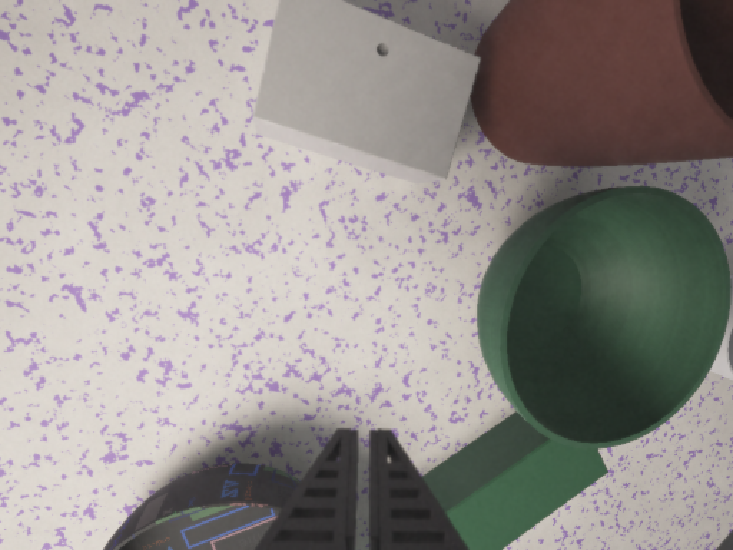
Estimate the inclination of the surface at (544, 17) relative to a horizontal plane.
approx. 88°
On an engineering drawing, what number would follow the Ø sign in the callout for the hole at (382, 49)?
approx. 4 mm
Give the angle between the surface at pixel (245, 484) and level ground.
approx. 86°
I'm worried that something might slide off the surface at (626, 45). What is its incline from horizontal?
approx. 90°
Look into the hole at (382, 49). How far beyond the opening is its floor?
approx. 6 mm
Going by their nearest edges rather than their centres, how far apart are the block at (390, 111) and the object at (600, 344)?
approx. 33 mm
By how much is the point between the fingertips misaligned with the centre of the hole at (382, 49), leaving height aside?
approx. 110 mm
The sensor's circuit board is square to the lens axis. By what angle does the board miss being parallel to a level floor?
approx. 16°
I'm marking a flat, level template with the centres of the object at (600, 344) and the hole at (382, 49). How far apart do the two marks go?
approx. 127 mm
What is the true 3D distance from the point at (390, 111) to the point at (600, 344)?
approx. 148 mm
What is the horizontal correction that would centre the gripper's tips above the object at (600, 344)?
approx. 103 mm
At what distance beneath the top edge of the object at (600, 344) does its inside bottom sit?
approx. 48 mm
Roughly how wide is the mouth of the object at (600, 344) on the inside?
approx. 94 mm
